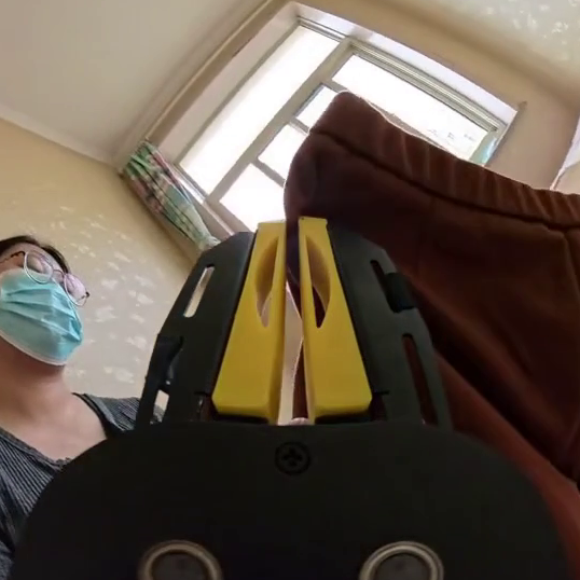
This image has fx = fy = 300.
Judging by eye, the surface at column 316, row 80 is 2.06 m from the camera.
The camera is separated from the surface at column 129, row 61 by 1.70 m.
The camera sees the surface at column 399, row 32 at a depth of 1.61 m.
The surface at column 141, row 274 lies at a distance from the surface at column 129, row 61 of about 1.70 m.
The depth of the surface at column 105, row 63 is 1.56 m.
Measured in 3D, the distance from the surface at column 447, row 43 to the surface at column 399, row 32 is 0.38 m.
The direct distance between the surface at column 300, row 108 and the surface at column 316, row 80 works out to 0.29 m.
For the surface at column 447, row 43 versus the surface at column 300, row 108, the deeper object is the surface at column 300, row 108.
